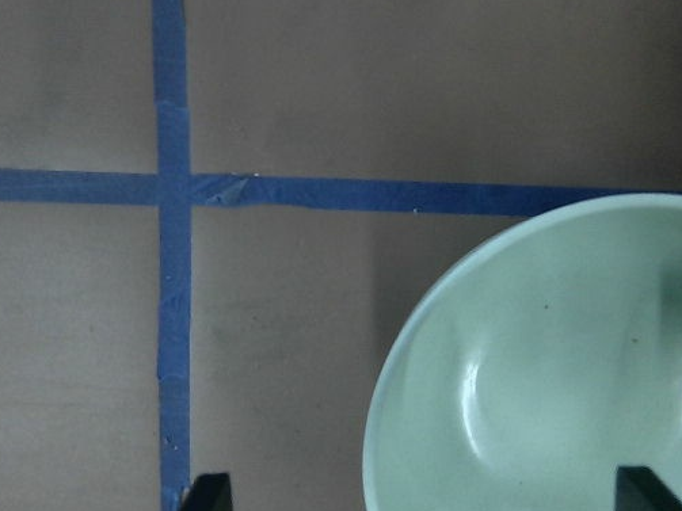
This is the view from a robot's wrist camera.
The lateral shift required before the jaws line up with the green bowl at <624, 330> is 3 inches right.
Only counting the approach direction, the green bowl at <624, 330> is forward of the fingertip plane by 2 inches.
